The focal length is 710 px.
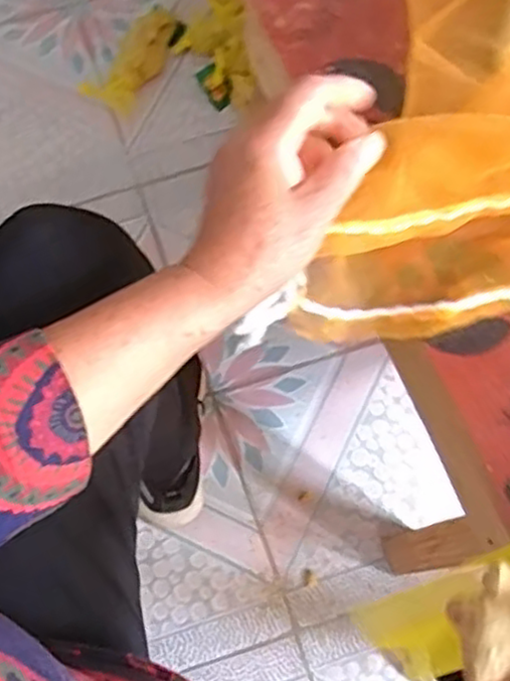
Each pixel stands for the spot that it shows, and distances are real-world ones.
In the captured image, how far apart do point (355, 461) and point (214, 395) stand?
0.19 m

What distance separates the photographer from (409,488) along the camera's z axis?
34.64 inches

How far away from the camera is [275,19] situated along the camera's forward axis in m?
0.50

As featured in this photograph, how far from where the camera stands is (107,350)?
1.155ft

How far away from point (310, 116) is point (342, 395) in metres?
0.56

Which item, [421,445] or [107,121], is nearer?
[421,445]

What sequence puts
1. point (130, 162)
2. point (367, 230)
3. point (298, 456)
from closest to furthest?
point (367, 230)
point (298, 456)
point (130, 162)

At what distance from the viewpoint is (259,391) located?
2.961 feet

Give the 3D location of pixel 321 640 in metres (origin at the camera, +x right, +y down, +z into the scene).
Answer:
(0.079, 0.351, 0.801)

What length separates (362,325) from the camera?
0.43 meters

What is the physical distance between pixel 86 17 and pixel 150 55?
0.12 meters

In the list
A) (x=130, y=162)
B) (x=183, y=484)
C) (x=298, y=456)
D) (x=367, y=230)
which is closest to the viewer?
(x=367, y=230)

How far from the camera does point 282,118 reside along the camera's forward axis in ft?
1.22

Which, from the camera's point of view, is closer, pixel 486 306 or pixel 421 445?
pixel 486 306

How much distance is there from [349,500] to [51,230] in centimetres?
56.5

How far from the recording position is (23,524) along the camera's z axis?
1.180ft

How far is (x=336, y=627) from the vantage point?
809 millimetres

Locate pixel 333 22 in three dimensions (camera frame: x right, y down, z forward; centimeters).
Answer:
(4.9, -20.3, 50.0)

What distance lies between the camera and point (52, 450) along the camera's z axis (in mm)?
343

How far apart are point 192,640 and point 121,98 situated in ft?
2.40

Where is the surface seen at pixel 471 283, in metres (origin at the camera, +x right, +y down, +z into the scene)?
(0.123, -0.030, 0.429)

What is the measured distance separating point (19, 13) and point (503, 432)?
975mm

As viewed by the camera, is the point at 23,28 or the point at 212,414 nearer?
the point at 212,414
